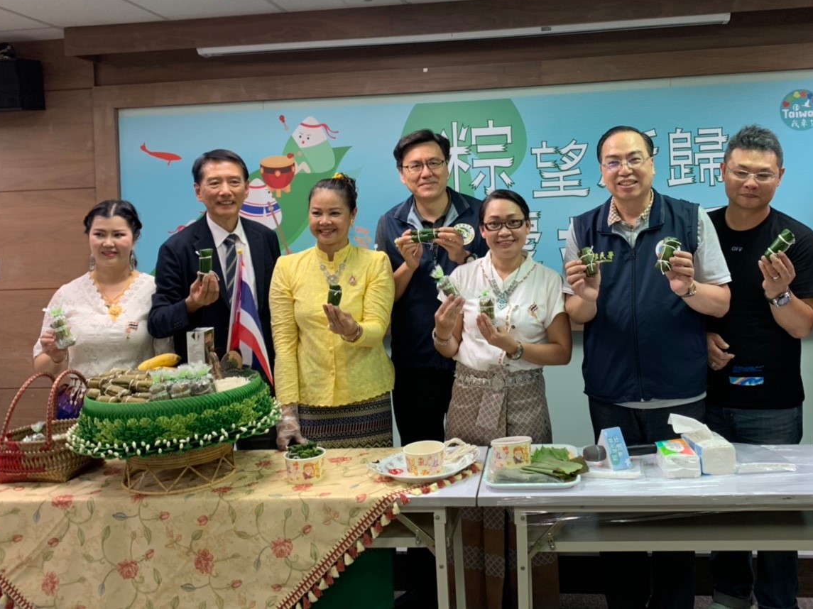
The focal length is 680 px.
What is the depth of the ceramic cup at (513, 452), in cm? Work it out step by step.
Edge pixels: (491, 451), (531, 451)
Physical span across the line of sight ≈ 11.7 cm
Span in the image = 531 - 491 = 40 px
Distance = focal length · physical span / span in the image = 680 · 11.7 / 40 = 198.9 cm
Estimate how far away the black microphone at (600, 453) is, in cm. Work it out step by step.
Edge pixels: (582, 453), (656, 452)
Physical span across the line of sight ≈ 22.7 cm
Span in the image = √((656 - 582)² + (453 - 452)²) = 74 px
Distance = focal length · physical span / span in the image = 680 · 22.7 / 74 = 208.6 cm
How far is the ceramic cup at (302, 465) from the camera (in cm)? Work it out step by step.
Edge pixels: (283, 454), (325, 454)
Physical span across the line of sight ≈ 12.1 cm
Span in the image = 325 - 283 = 42 px
Distance = focal length · physical span / span in the image = 680 · 12.1 / 42 = 195.9 cm
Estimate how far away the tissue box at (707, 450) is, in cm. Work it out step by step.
Edge pixels: (681, 435), (735, 472)
Physical span across the line of sight ≈ 18.9 cm
Span in the image = √((735 - 681)² + (472 - 435)²) = 65 px
Distance = focal length · physical span / span in the image = 680 · 18.9 / 65 = 197.7 cm
